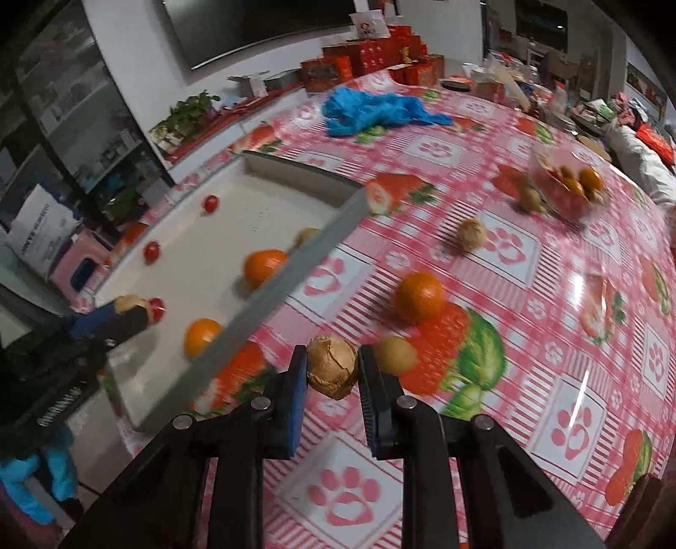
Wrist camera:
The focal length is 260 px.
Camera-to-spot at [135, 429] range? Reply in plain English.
It's 13.6 cm away.
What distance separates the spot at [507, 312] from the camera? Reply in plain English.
I'd say 17.1 cm.
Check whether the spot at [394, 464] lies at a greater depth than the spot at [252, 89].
no
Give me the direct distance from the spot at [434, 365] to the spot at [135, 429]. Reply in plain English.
23.1 cm or so.
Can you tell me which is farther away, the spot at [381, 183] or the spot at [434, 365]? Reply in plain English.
I'd go with the spot at [381, 183].
